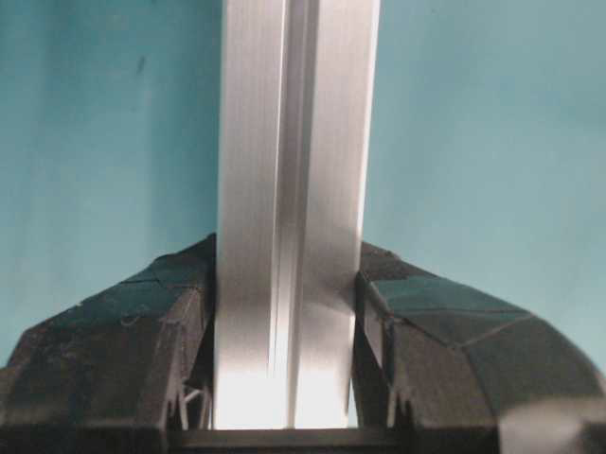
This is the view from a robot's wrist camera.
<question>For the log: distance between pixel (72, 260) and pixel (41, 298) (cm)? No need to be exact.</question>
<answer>2 cm.</answer>
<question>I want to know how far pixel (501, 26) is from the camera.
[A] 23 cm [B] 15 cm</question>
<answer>[A] 23 cm</answer>
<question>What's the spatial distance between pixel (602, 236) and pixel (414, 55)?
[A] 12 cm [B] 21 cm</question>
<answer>[A] 12 cm</answer>
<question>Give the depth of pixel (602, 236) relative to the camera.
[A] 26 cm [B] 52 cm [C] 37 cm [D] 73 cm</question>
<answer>[A] 26 cm</answer>
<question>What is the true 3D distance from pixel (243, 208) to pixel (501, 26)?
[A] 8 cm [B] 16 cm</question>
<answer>[B] 16 cm</answer>
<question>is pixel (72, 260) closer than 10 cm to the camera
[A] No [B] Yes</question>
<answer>[A] No</answer>
